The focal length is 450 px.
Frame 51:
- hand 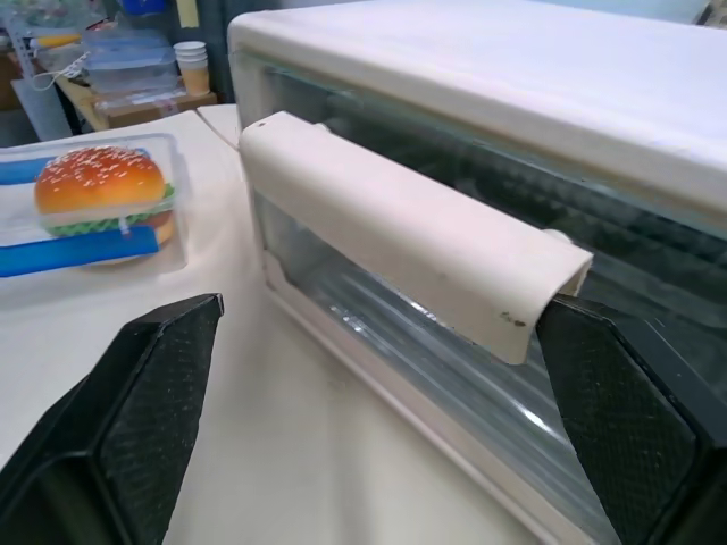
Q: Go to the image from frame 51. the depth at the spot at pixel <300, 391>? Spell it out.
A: ten inches
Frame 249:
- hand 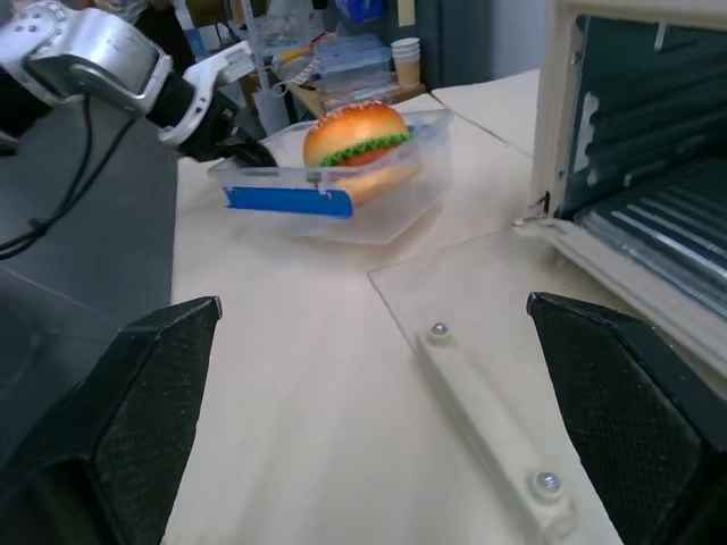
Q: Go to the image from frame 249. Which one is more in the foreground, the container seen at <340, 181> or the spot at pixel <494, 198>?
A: the container seen at <340, 181>
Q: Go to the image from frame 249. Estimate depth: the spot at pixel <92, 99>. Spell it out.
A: fifteen inches
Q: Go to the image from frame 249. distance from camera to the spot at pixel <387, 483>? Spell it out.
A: nine inches
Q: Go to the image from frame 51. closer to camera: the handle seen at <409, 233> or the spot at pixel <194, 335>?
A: the spot at pixel <194, 335>
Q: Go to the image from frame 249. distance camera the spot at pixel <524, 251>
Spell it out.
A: fourteen inches
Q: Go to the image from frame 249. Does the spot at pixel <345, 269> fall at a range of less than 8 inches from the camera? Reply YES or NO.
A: NO
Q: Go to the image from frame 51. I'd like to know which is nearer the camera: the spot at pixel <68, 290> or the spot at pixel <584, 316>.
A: the spot at pixel <584, 316>
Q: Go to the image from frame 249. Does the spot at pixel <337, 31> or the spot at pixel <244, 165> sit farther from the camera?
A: the spot at pixel <337, 31>
